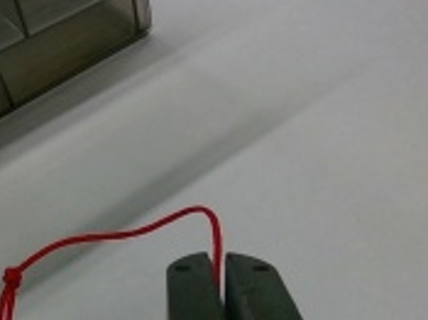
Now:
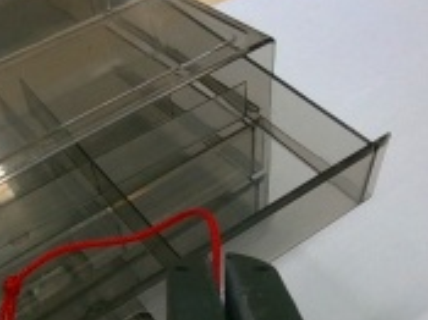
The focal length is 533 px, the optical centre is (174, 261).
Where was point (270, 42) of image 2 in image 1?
out of view
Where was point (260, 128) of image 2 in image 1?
out of view
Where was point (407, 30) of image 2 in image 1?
out of view
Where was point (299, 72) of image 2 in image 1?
out of view
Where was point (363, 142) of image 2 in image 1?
out of view
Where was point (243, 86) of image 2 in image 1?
out of view
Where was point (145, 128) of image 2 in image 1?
out of view
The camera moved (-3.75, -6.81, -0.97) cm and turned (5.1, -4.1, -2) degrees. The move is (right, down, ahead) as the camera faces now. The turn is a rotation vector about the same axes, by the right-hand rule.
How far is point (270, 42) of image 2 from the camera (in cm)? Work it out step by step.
Match in image 1: out of view, so can't triangulate
Depth: about 20.3 cm
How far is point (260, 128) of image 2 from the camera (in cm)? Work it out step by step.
Match in image 1: out of view, so can't triangulate
Depth: about 22.8 cm
